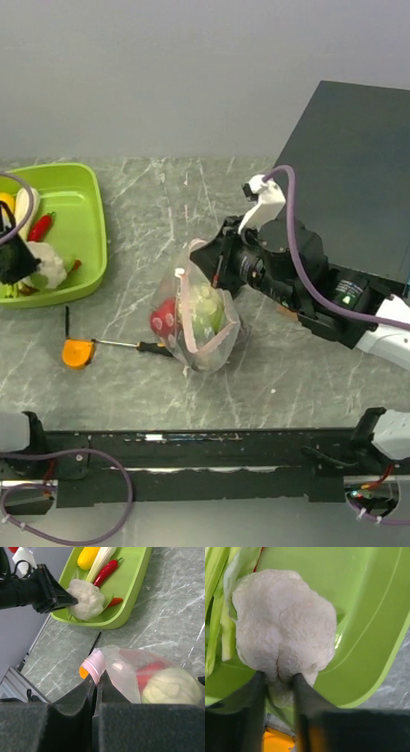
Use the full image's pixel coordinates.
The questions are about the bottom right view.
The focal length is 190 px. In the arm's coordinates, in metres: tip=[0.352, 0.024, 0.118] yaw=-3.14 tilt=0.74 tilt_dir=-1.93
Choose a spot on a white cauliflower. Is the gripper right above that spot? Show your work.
White cauliflower: pixel (284, 626)
Spot straight below the gripper: (281, 672)
Error right in the image ≈ -0.003 m
Error up in the image ≈ 0.038 m
Image right, in the arm's axes = (cos(yaw), sin(yaw)) = (cos(-3.14), sin(-3.14)) = (-1.000, -0.002)
Image up, in the arm's axes = (-sin(yaw), cos(yaw)) = (0.002, -1.000)
Move = error right · image right + error up · image up = -0.003 · (-1.000, -0.002) + 0.038 · (0.002, -1.000) = (0.003, -0.038) m
New position = tip + move = (0.352, 0.024) + (0.003, -0.038) = (0.355, -0.014) m
Distance to move = √(0.003² + (-0.038)²) = 0.038 m
Lined up (within 0.02 m)? 0.038 ≥ 0.02, so no
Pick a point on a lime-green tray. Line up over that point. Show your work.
Lime-green tray: pixel (373, 632)
Spot straight below the gripper: (281, 672)
Error right in the image ≈ 0.136 m
Error up in the image ≈ 0.024 m
Image right, in the arm's axes = (cos(yaw), sin(yaw)) = (cos(-3.14), sin(-3.14)) = (-1.000, -0.002)
Image up, in the arm's axes = (-sin(yaw), cos(yaw)) = (0.002, -1.000)
Move = error right · image right + error up · image up = 0.136 · (-1.000, -0.002) + 0.024 · (0.002, -1.000) = (-0.136, -0.024) m
New position = tip + move = (0.352, 0.024) + (-0.136, -0.024) = (0.216, 0.000) m
Distance to move = √((-0.136)² + (-0.024)²) = 0.138 m
Lined up before the move (within 0.02 m)? 0.138 ≥ 0.02, so no
